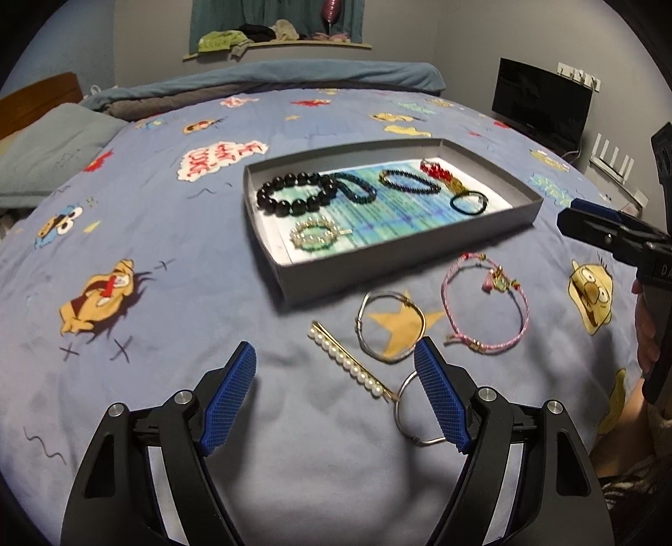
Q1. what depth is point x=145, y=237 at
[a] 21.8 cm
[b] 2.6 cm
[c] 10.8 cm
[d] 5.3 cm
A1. [a]

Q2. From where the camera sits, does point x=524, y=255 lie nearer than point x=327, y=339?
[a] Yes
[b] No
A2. [b]

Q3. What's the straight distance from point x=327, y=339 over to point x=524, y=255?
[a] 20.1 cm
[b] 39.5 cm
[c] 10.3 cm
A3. [a]

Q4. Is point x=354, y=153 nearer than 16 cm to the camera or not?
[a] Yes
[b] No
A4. [b]

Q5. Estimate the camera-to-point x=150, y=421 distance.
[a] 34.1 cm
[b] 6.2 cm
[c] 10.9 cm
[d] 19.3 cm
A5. [b]

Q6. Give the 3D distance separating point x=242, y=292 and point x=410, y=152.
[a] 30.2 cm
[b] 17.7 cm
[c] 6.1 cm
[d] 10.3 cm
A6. [a]

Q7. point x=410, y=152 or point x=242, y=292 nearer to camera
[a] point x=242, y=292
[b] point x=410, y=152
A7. [a]

